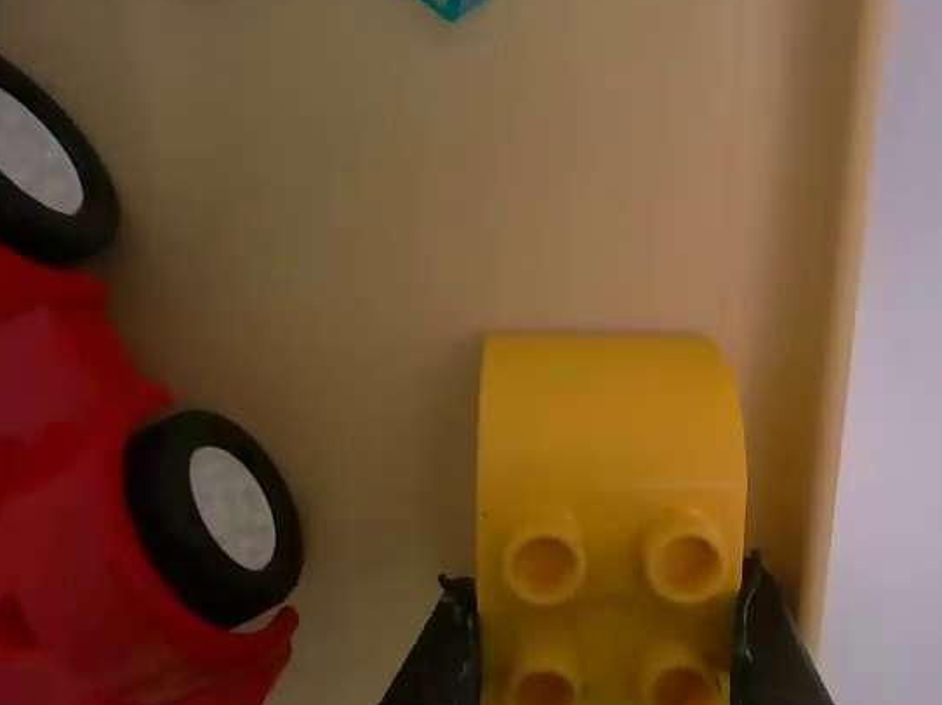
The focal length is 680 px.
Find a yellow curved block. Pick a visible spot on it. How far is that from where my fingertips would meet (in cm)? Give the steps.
Where the fingertips would meet: pixel (567, 619), depth ≈ 9.5 cm
Yellow curved block: pixel (612, 495), depth ≈ 7.6 cm
Forward = object depth - fingertip depth = 7.6 - 9.5 = -1.9 cm
Right of the fingertips ≈ 0.5 cm
Down from the fingertips ≈ -2.1 cm
Total distance = √(forward² + right² + down²) = √((-1.9)² + 0.5² + (-2.1)²) = 2.9 cm
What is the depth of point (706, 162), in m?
0.095
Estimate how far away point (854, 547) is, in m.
0.106
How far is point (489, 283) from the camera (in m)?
0.097
